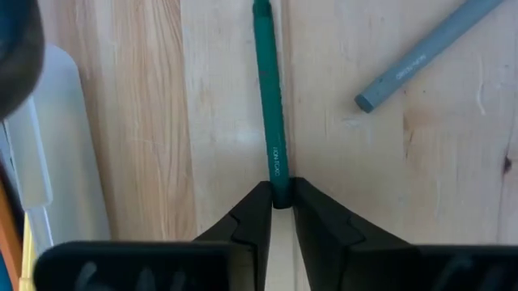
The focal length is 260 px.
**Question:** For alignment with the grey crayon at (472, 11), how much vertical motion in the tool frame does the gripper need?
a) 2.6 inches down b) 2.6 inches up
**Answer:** b

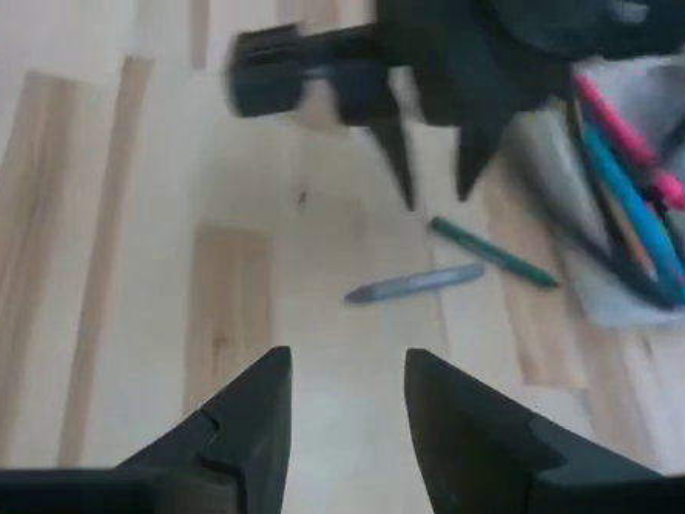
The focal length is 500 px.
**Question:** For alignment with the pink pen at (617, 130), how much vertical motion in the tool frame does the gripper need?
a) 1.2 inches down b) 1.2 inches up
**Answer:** b

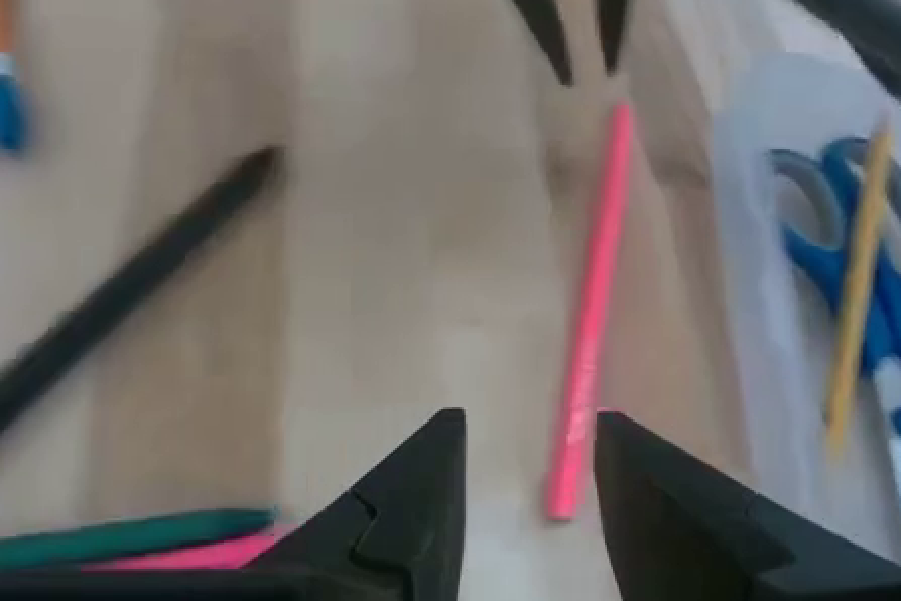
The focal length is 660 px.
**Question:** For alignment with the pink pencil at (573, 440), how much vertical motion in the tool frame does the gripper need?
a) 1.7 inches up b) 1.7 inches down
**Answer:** b

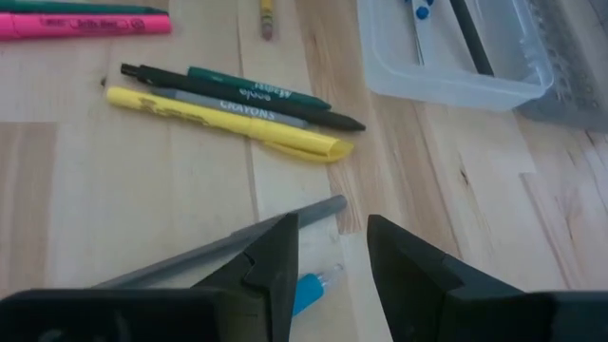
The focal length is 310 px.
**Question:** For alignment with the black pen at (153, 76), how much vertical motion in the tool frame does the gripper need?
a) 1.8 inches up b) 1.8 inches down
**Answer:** a

